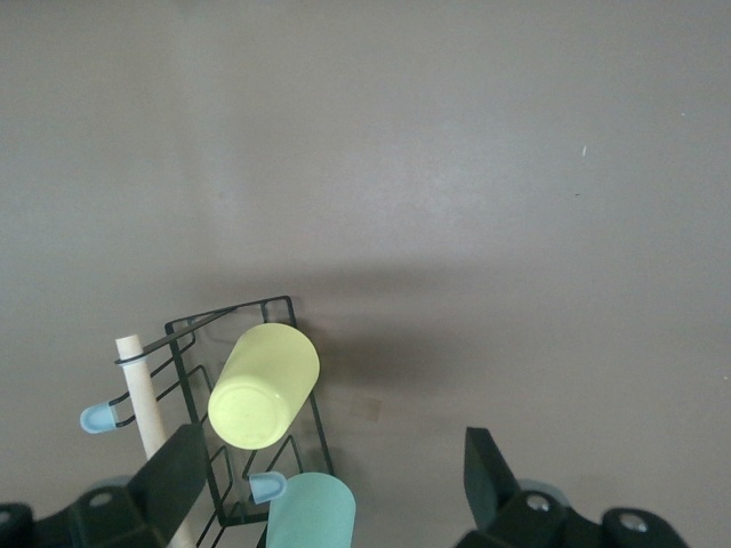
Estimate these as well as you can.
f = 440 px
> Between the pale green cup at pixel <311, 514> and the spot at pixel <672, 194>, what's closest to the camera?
The nearer one is the pale green cup at pixel <311, 514>.
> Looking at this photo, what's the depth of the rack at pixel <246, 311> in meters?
I'd say 0.449m.
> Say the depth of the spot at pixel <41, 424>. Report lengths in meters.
Approximately 0.477m.
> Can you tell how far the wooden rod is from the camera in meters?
0.276m, roughly.
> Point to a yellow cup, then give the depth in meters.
<264, 384>, 0.301m
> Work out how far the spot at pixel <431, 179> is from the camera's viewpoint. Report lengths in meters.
I'd say 0.426m.
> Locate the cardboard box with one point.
I can't tell, because I don't see any cardboard box.
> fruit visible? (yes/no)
no
